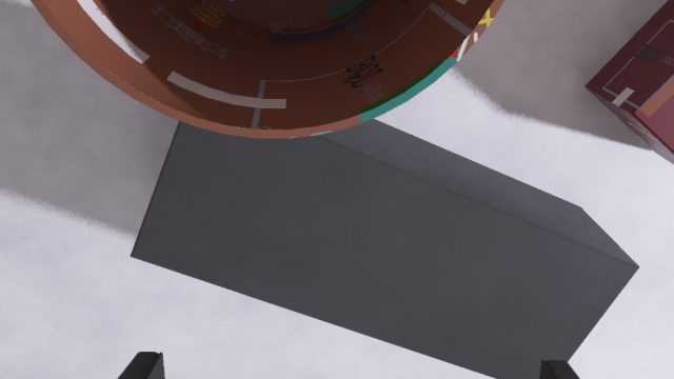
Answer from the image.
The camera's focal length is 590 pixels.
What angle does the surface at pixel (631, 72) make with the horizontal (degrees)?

90

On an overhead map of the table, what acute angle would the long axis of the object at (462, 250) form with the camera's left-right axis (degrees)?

25

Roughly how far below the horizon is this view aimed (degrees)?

65

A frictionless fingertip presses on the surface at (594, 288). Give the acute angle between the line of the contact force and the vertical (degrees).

0

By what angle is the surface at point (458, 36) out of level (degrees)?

89

